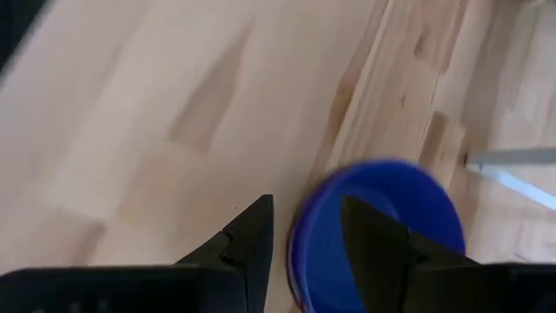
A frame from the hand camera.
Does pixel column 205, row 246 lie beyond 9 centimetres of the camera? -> No.
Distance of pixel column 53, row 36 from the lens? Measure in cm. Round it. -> I'd estimate 19 centimetres.
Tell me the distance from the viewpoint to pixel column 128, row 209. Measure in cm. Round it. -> It's 19 centimetres away.
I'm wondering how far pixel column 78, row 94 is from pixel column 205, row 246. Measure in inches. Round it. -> 7 inches or so.
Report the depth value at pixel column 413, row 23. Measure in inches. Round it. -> About 11 inches from the camera.
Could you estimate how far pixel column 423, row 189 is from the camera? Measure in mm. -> About 190 millimetres.
